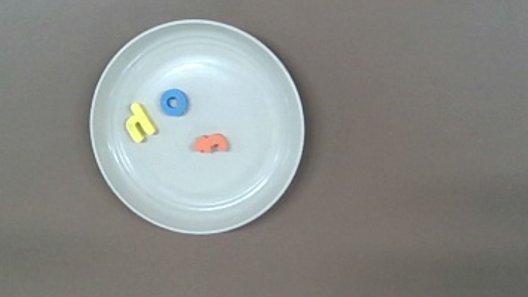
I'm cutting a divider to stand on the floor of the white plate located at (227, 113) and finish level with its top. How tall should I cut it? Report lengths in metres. 0.019 m
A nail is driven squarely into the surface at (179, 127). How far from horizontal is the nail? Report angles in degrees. 88 deg
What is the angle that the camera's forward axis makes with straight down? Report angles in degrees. 11 deg
